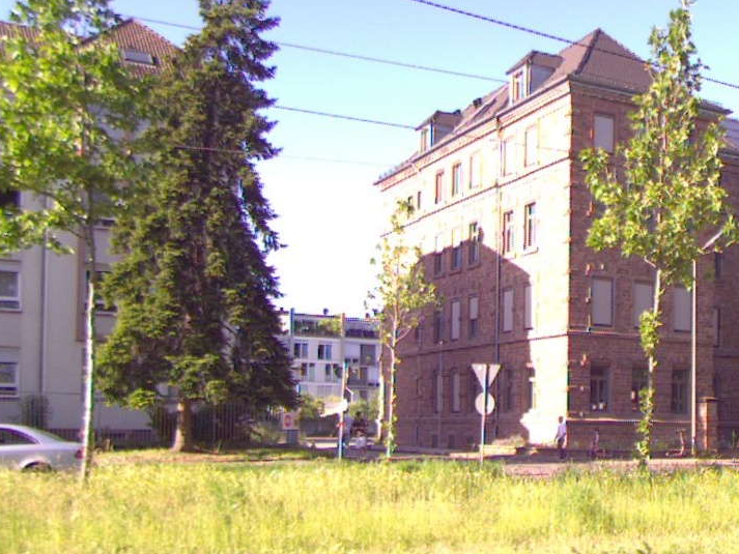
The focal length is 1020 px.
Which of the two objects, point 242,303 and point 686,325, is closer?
point 242,303

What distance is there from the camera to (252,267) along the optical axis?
37.7m

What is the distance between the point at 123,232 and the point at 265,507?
79.3 ft

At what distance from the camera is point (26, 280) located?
42951mm

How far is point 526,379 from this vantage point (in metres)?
48.9

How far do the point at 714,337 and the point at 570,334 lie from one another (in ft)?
46.6

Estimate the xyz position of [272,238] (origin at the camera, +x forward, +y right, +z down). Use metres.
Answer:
(37.14, -3.24, -1.24)

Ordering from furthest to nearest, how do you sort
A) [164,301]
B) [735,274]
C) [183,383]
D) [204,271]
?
[735,274], [204,271], [183,383], [164,301]

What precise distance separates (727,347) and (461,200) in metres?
16.9

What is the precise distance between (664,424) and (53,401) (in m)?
26.4

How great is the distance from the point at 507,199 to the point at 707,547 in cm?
4280

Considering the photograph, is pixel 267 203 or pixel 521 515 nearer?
pixel 521 515

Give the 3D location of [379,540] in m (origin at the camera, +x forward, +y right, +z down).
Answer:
(9.69, 0.10, 2.42)

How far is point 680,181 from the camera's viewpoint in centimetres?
1785

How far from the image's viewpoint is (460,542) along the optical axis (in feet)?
31.2

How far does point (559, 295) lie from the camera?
45.8 metres

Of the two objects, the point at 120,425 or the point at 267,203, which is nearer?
the point at 267,203

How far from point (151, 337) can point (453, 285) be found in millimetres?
21312

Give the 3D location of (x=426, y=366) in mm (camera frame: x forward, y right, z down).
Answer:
(58506, 3324, 4892)

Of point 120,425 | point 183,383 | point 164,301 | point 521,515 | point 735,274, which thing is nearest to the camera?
point 521,515

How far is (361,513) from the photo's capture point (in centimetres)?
1164

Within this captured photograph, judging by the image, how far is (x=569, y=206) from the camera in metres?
45.9

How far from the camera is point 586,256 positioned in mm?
45983
